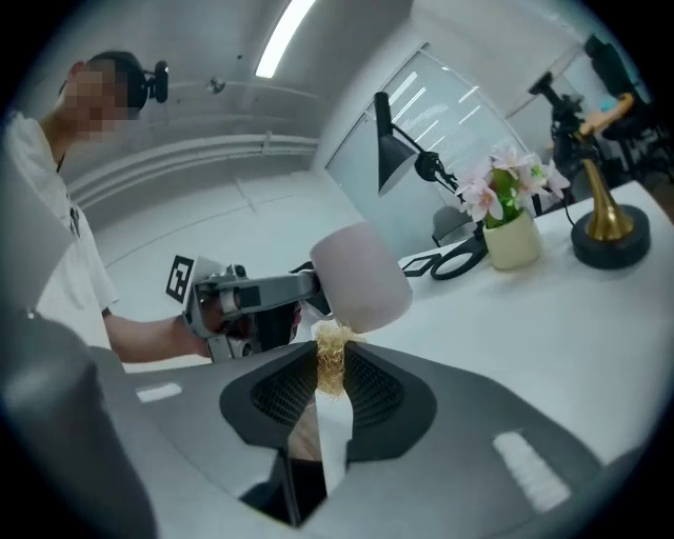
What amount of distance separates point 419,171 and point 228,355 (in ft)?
3.544

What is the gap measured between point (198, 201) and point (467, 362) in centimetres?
239.5

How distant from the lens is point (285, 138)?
1774mm

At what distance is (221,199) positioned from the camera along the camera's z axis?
1635 mm

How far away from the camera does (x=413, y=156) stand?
31.9 cm

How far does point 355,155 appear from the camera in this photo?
6.626 feet

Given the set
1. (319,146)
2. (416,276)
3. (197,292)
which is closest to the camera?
(197,292)

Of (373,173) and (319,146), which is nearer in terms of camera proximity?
(373,173)

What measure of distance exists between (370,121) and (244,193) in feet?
6.206

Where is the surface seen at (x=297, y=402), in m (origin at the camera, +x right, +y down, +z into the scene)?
(-0.024, 0.085, 0.078)

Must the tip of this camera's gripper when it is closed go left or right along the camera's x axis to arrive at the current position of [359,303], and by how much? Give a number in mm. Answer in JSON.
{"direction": "right", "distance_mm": 27}

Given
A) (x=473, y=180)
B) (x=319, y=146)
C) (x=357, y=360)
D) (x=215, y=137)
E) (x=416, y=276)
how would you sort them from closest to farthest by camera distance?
1. (x=357, y=360)
2. (x=473, y=180)
3. (x=416, y=276)
4. (x=215, y=137)
5. (x=319, y=146)

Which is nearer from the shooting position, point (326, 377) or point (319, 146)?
point (326, 377)

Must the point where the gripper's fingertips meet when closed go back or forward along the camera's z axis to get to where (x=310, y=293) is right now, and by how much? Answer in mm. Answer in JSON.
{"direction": "forward", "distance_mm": 46}

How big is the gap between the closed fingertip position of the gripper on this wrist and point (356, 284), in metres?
0.051

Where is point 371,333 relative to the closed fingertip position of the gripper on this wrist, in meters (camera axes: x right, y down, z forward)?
(0.088, 0.103, 0.236)

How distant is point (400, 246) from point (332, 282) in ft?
7.612

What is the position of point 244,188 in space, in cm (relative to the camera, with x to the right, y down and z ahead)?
(-121.5, -101.3, 184.3)

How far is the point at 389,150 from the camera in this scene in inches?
13.14

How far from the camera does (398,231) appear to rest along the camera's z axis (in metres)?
2.147

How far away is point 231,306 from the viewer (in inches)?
5.71

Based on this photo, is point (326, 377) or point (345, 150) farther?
point (345, 150)

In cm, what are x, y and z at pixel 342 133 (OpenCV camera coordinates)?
(10.0, -191.6, 193.0)

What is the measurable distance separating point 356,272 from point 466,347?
0.176m

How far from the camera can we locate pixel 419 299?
1.119ft

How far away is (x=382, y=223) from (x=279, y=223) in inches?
57.07

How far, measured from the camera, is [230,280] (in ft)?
0.582
